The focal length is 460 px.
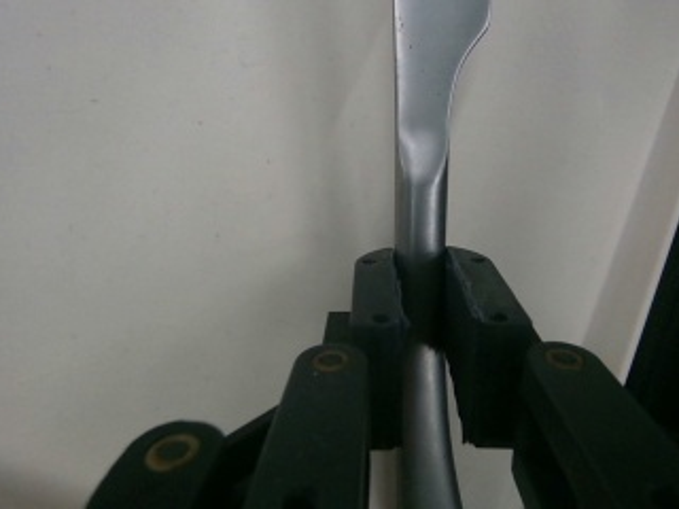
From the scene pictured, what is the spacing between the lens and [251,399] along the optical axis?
117mm

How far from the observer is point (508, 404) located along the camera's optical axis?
0.230ft

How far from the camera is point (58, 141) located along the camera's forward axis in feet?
0.370

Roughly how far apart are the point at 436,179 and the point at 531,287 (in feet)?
0.211

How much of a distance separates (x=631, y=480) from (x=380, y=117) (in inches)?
4.25

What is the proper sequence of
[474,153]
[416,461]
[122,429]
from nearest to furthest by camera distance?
[416,461], [122,429], [474,153]

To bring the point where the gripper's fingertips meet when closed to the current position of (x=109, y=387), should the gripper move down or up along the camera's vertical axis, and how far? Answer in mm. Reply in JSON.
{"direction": "down", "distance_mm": 23}

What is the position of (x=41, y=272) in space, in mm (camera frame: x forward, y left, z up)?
(110, 67, -4)

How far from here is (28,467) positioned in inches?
4.15

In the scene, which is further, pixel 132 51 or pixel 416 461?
pixel 132 51

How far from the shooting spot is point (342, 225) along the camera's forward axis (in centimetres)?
12.6

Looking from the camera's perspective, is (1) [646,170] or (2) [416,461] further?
(1) [646,170]

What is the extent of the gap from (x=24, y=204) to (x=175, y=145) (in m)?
0.035

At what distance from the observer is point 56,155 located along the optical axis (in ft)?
0.369

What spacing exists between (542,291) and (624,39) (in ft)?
0.314

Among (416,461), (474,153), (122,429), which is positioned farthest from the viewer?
(474,153)

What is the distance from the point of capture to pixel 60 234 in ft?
0.365

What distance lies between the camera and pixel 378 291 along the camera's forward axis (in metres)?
0.080

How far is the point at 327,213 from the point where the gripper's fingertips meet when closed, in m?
0.033

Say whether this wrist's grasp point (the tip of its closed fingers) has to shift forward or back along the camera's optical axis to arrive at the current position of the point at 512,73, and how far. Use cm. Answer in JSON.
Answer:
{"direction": "forward", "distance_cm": 2.9}

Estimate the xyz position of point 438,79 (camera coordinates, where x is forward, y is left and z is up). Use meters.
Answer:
(0.090, -0.020, 0.035)

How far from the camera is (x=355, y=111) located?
0.129m

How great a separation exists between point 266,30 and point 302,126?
0.027 m

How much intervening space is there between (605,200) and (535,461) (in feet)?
0.370

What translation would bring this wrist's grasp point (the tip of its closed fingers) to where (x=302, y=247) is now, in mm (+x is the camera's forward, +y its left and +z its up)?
(11, 30, 9)

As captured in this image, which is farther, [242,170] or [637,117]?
[637,117]

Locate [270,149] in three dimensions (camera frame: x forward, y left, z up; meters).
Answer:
(0.123, 0.018, 0.028)
